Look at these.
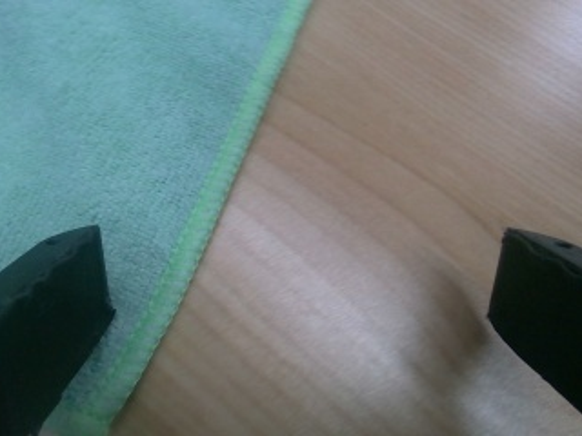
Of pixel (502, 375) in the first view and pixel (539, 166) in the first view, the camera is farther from pixel (539, 166) in the first view.
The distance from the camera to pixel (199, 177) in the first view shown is 11.1 centimeters.
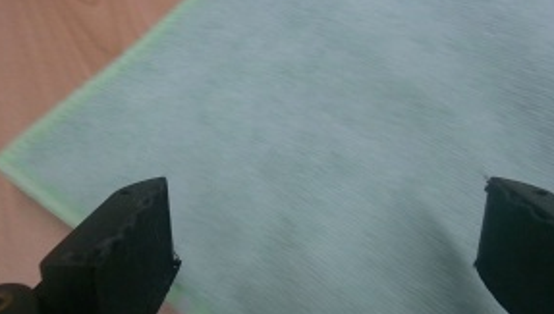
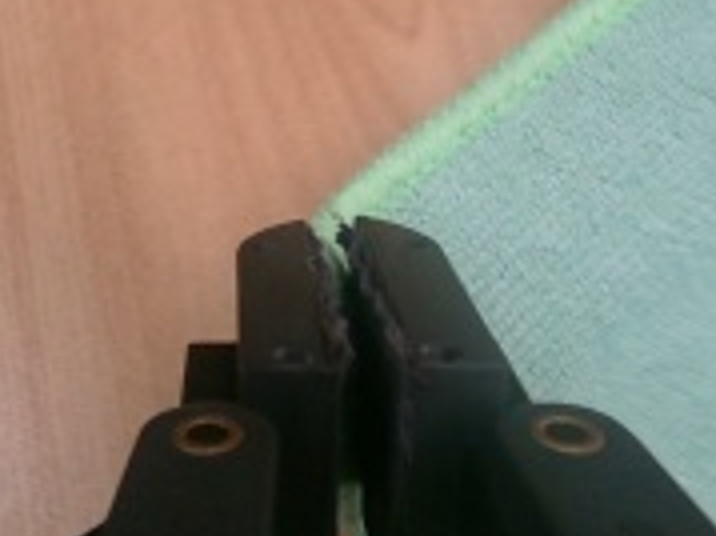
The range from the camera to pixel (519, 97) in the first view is 13.5 centimeters.
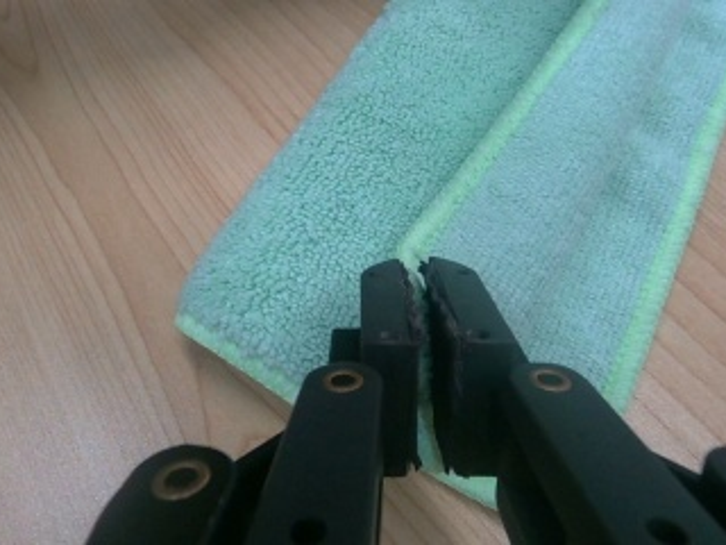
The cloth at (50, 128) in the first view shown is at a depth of 11.1 centimeters.
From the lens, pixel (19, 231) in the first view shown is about 9.4 centimeters away.
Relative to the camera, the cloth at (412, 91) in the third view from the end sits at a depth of 14.9 centimeters.
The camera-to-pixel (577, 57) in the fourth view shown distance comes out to 16.9 centimeters.
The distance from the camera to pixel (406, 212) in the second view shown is 12.7 centimeters.
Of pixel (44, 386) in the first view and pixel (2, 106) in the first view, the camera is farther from pixel (2, 106) in the first view.
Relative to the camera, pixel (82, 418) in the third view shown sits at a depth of 13.8 centimeters.
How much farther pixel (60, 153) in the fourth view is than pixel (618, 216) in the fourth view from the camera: 3.5 centimeters.
